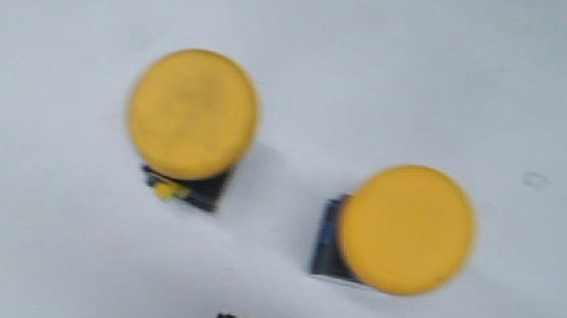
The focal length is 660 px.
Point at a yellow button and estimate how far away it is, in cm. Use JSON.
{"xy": [192, 114], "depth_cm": 18.6}
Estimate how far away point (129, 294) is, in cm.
25.5
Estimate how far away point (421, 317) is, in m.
0.258
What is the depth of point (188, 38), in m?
0.268
